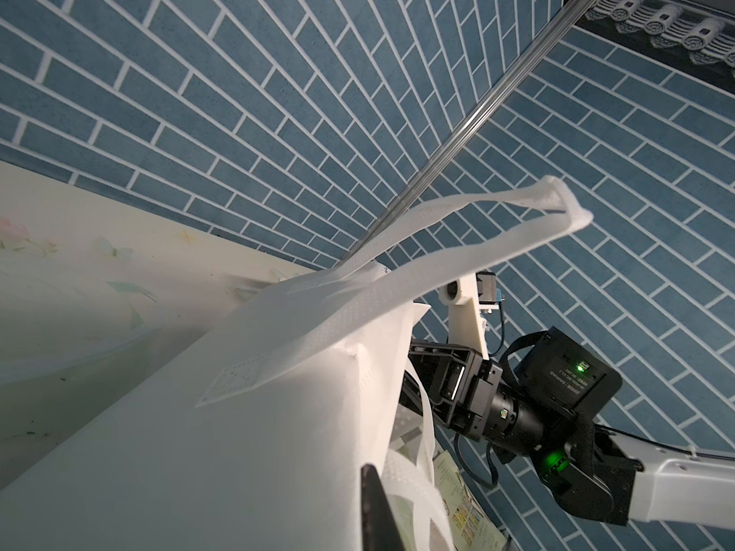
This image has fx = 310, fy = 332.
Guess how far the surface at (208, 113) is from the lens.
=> 488 millimetres
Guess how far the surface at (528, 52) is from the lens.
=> 831 millimetres
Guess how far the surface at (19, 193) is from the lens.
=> 348 millimetres
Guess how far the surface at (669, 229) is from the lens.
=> 652 millimetres
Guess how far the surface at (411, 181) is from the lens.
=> 930 millimetres
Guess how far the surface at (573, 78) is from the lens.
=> 789 millimetres
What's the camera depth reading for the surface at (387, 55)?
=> 606 millimetres
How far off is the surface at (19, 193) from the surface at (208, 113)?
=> 255 millimetres
